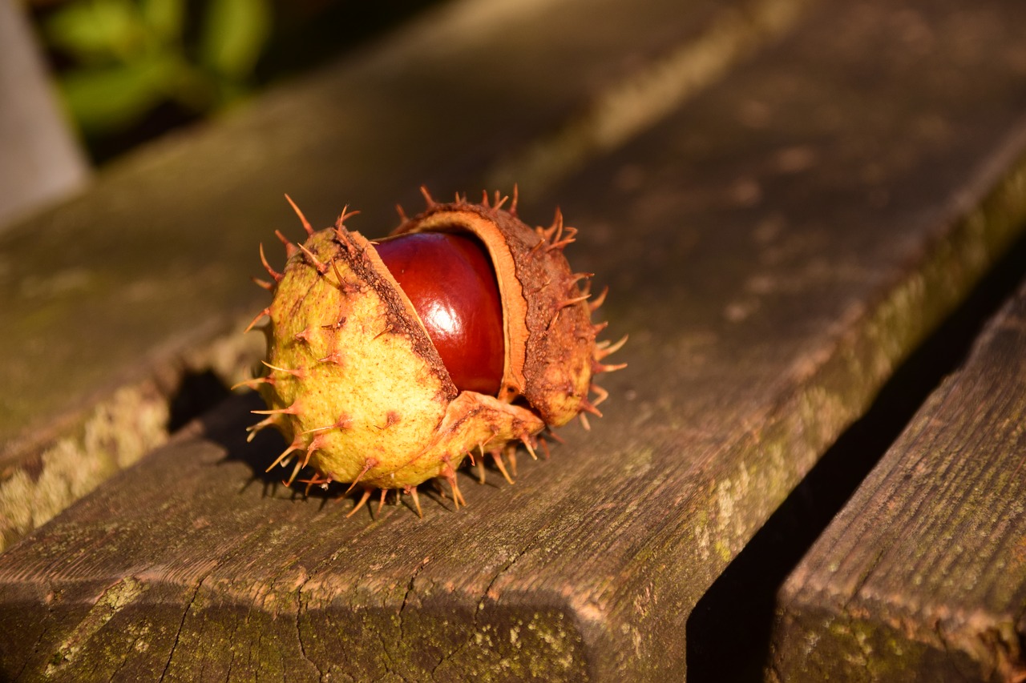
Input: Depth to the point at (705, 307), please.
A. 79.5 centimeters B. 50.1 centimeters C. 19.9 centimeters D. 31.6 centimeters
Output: D. 31.6 centimeters
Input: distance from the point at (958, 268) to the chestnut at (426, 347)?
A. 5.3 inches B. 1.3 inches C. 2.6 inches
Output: A. 5.3 inches
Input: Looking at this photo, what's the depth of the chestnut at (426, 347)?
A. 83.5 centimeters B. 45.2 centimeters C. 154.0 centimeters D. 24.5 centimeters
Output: D. 24.5 centimeters
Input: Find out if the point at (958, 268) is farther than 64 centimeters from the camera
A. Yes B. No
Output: B. No
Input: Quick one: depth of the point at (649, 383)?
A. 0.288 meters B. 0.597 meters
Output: A. 0.288 meters
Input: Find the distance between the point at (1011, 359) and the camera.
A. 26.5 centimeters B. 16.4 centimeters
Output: A. 26.5 centimeters
